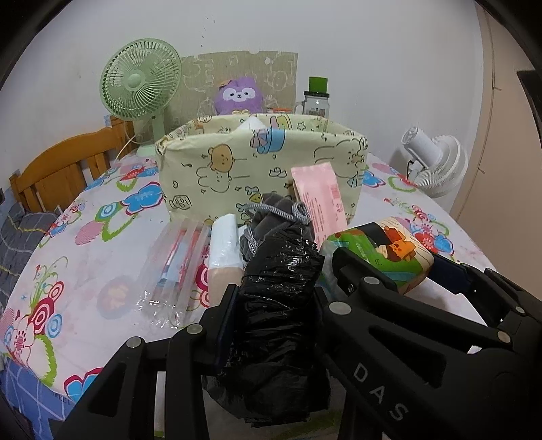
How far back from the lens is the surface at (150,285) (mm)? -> Approximately 128 mm.
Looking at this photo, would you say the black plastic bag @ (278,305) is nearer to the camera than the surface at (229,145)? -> Yes.
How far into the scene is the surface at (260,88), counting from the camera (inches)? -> It's roughly 21.2 in from the lens.
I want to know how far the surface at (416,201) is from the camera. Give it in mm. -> 282 mm, roughly.
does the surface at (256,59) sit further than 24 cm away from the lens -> Yes.
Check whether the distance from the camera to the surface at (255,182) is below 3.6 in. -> No.
